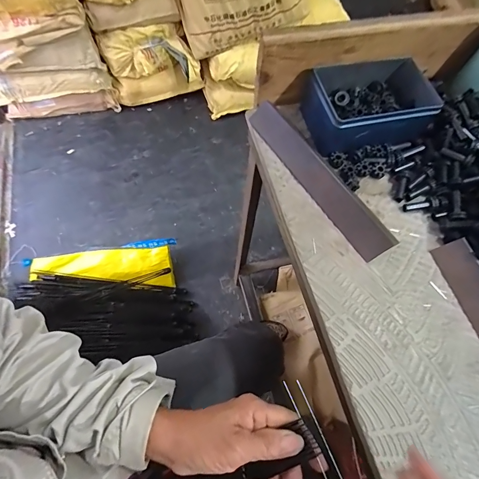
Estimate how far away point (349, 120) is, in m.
0.378
